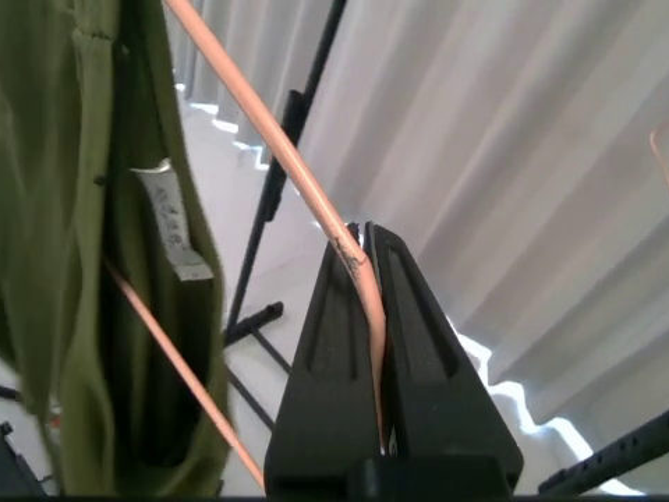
Along the viewing direction, how far away is pixel (183, 82) (meters)?
Answer: Roughly 2.02 m
Pick the nearer of pixel (475, 52) and pixel (467, 320).
Answer: Pixel (475, 52)
Which one is more distant from the lens: pixel (457, 193) or pixel (623, 82)?
Answer: Pixel (457, 193)
Pixel (467, 320) from pixel (183, 82), distance (meters)?
Answer: Roughly 1.57 m
depth from camera for pixel (630, 286)
I need it in meters.
Answer: Roughly 1.14 m
How far is pixel (593, 27) from where the picture was taken (meters)?
Answer: Roughly 1.01 m
